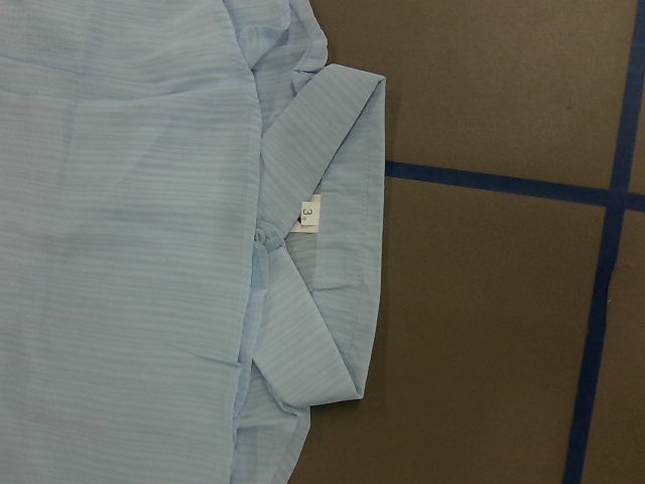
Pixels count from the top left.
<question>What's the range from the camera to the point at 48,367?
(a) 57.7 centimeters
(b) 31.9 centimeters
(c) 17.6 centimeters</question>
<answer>b</answer>
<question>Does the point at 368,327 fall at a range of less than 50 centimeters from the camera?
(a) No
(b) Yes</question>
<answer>b</answer>
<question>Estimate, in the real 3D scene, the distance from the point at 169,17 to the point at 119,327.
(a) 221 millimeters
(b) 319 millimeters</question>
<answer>a</answer>
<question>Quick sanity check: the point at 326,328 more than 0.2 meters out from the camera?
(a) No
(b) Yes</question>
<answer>b</answer>
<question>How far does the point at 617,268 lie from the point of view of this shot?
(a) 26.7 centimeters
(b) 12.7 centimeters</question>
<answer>a</answer>
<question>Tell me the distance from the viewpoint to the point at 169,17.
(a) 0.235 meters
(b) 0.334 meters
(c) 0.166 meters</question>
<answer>b</answer>
